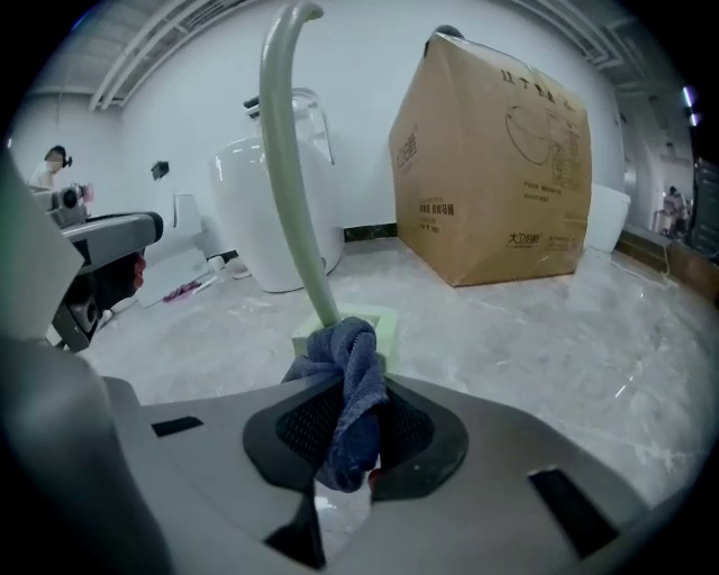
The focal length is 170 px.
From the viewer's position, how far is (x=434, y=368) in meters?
0.21

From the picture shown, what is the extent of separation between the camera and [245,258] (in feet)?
1.46

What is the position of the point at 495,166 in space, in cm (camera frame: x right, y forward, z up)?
(28.7, 25.7, 26.1)

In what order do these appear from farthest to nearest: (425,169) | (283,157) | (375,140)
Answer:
(375,140) > (425,169) > (283,157)

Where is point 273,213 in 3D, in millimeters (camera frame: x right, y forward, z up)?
(-217, 379, 189)

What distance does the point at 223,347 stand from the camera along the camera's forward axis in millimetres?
291

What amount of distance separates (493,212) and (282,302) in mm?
570

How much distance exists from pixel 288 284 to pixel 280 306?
84mm

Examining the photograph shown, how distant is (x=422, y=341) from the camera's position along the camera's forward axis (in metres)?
0.26

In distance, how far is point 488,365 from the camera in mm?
199

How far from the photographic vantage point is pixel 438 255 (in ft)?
1.58

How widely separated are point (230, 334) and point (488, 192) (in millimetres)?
656

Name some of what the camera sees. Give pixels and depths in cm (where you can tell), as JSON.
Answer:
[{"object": "handle", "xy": [287, 170], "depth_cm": 7.2}, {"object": "cloth", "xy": [351, 388]}]

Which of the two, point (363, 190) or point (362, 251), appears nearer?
point (362, 251)

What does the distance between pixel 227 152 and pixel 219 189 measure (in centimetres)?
9.4

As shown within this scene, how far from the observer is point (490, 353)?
0.22 meters

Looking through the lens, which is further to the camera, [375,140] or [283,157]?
[375,140]

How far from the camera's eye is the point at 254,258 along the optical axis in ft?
1.42
